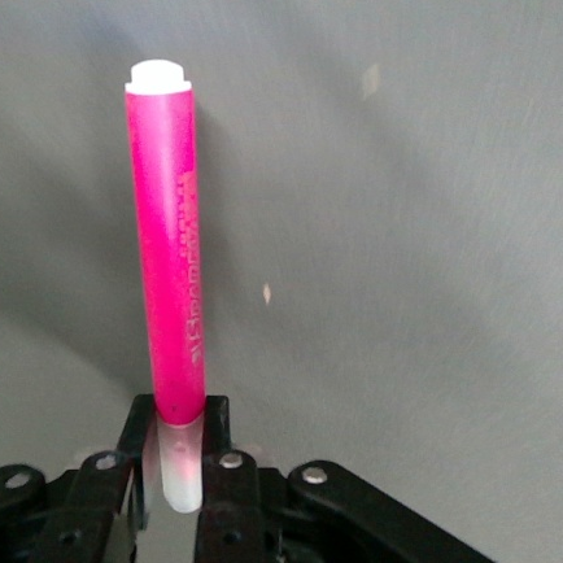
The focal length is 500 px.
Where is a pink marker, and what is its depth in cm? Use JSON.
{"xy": [160, 95], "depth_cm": 10.6}
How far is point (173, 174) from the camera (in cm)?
11.3
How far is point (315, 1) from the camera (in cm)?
13.4
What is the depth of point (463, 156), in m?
0.14
